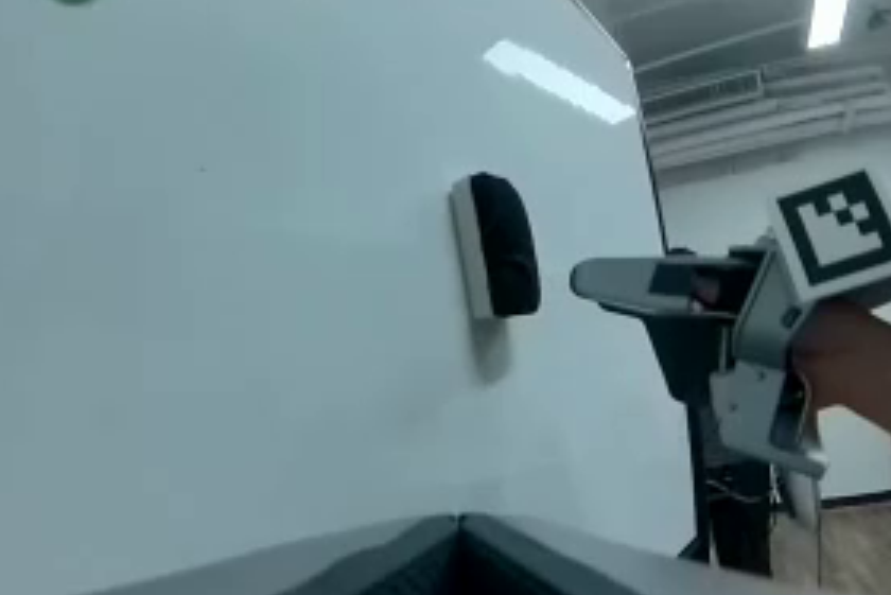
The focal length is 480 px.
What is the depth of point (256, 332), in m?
0.228
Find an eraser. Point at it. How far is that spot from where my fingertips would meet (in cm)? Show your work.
Where the fingertips would meet: pixel (483, 503), depth ≈ 11.0 cm
Eraser: pixel (501, 246), depth ≈ 35.0 cm
Ahead = object depth − fingertip depth = 35.0 − 11.0 = 24.0 cm
Right of the fingertips ≈ 3.0 cm
Down from the fingertips ≈ -8.0 cm
Total distance = √(ahead² + right² + down²) = √(24.0² + 3.0² + (-8.0)²) = 25.5 cm
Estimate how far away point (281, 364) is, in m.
0.235
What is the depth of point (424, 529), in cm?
9.9
